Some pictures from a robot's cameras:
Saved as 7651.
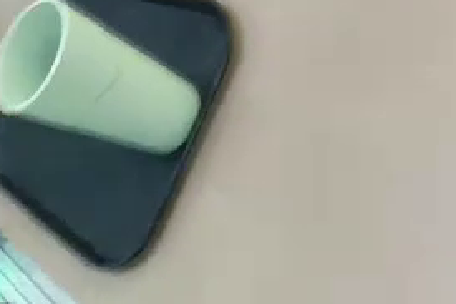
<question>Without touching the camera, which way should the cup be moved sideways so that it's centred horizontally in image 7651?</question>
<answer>right</answer>
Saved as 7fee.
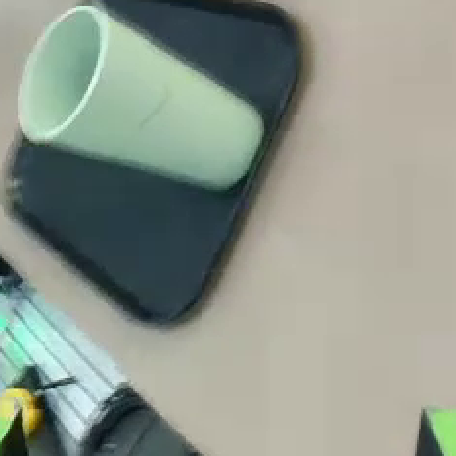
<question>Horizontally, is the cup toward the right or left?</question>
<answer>left</answer>
